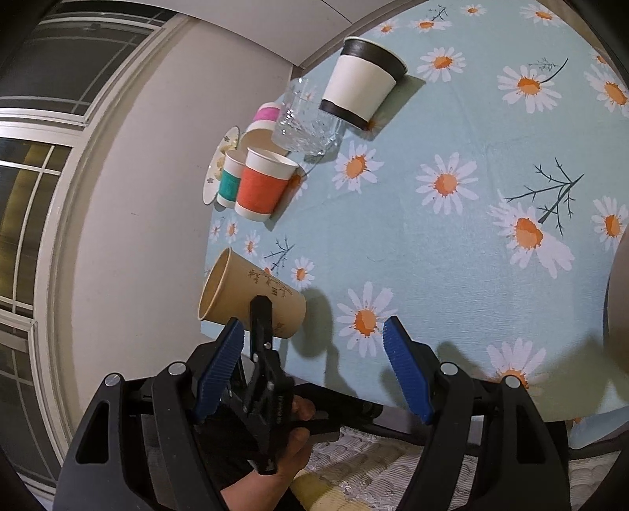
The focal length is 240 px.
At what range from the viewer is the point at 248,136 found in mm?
311

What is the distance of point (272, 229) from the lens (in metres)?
0.34

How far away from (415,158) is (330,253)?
12.7 centimetres

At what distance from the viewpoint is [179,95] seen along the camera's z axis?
758mm

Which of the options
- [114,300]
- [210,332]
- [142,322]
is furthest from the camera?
[142,322]

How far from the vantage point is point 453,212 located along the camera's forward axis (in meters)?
0.15

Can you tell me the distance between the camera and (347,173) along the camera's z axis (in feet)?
0.81

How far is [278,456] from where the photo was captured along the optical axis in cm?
16.6

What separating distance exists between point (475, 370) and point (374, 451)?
37.6 centimetres

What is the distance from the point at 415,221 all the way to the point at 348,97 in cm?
13.5

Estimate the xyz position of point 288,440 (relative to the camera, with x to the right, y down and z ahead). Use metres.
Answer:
(-0.020, 0.155, 0.167)

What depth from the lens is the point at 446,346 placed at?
14.4cm

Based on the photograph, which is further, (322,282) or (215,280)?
(322,282)

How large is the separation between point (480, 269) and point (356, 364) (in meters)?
0.13

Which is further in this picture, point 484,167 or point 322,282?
point 322,282

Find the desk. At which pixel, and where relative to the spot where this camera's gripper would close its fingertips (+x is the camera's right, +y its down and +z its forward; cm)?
(452, 244), offset (10.1, -4.9, 2.4)

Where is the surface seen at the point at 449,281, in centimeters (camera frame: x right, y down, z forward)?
(9.8, 1.4, 15.1)

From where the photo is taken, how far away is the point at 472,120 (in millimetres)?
141
